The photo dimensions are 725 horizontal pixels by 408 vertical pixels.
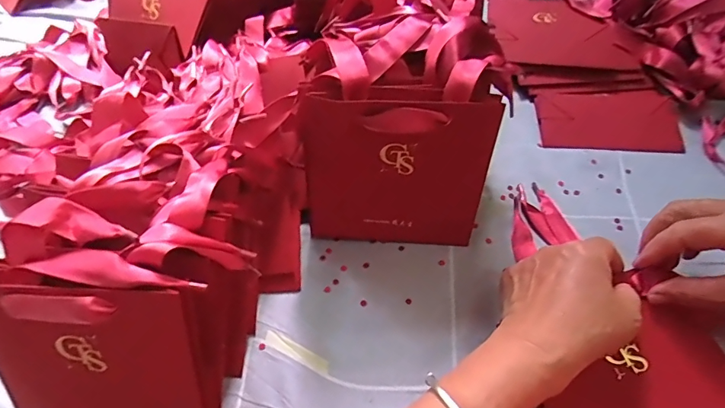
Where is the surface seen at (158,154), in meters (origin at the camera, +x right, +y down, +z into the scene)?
(-0.149, -0.036, 0.321)

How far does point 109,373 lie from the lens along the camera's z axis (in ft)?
0.898

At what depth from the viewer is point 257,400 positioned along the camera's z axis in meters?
0.321

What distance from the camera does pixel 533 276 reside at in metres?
0.305

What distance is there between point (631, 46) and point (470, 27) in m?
0.305

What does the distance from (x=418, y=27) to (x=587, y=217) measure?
23.0cm

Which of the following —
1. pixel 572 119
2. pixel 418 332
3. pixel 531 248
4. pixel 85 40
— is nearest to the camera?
pixel 418 332

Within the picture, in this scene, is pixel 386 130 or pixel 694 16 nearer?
pixel 386 130

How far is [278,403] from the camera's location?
0.319 metres

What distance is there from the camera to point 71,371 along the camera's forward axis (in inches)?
10.86

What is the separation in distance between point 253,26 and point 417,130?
313 mm

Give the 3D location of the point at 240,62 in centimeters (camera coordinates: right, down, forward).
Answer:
(-12.0, -13.9, 43.2)

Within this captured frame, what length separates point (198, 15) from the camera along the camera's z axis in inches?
18.66

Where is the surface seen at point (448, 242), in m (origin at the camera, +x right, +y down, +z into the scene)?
(0.076, 0.034, 0.388)

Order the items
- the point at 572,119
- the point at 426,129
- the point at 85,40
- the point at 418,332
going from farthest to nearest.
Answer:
1. the point at 85,40
2. the point at 572,119
3. the point at 418,332
4. the point at 426,129

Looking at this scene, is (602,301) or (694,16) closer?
(602,301)

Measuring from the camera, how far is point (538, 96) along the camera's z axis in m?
0.489

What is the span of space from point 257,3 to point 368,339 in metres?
0.434

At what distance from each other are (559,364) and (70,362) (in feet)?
0.968

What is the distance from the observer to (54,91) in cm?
53.2

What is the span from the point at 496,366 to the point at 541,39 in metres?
0.473

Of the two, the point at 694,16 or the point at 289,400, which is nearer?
the point at 289,400

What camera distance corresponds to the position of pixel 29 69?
539 millimetres
